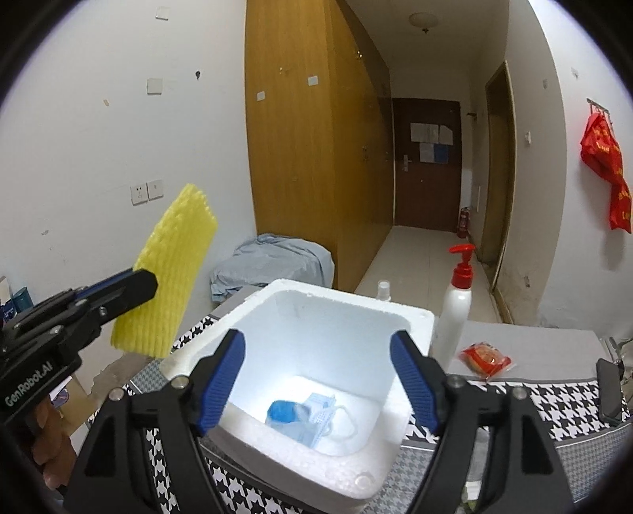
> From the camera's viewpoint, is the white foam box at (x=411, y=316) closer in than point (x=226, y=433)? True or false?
false
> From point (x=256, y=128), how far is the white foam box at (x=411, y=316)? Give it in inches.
My estimate is 60.0 inches.
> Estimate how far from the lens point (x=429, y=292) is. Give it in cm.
The depth is 190.2 centimeters.
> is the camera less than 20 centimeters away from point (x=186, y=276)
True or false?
true
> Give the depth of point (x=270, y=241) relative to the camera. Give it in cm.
Maybe 155.8 centimeters.
